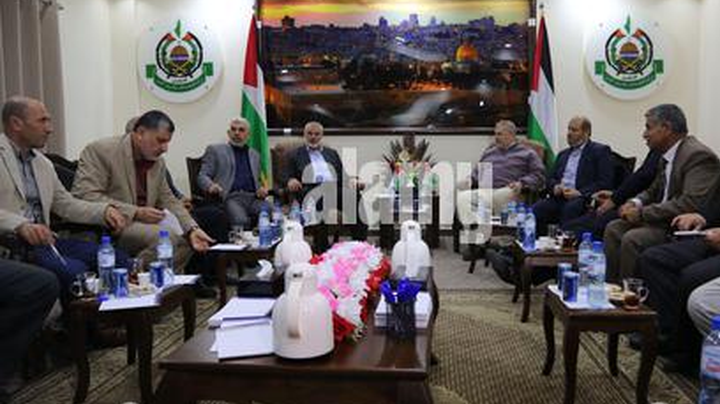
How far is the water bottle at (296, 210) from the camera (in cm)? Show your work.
Edges: (296, 200), (301, 224)
Real size: about 17.2 cm
Size in the image = sqrt((301 - 296)^2 + (224 - 200)^2) = 25 px
Focal length: about 590 px
Distance from the camera = focal length * real size / size in the image = 590 * 17.2 / 25 = 405.9 cm
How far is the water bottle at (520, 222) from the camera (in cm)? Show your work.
Edges: (522, 203), (519, 241)
Real size: about 24.6 cm
Size in the image = sqrt((522 - 519)^2 + (241 - 203)^2) = 38 px
Distance from the camera = focal length * real size / size in the image = 590 * 24.6 / 38 = 381.9 cm
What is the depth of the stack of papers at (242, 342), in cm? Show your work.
Edges: (212, 343), (273, 338)
Real size: about 17.0 cm
Size in the image = sqrt((273 - 212)^2 + (343 - 338)^2) = 61 px
Distance from the camera = focal length * real size / size in the image = 590 * 17.0 / 61 = 164.4 cm
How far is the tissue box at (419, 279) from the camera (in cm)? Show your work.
Edges: (390, 279), (432, 276)
Real size: about 16.8 cm
Size in the image = sqrt((432 - 390)^2 + (279 - 276)^2) = 42 px
Distance from the camera = focal length * real size / size in the image = 590 * 16.8 / 42 = 236.0 cm
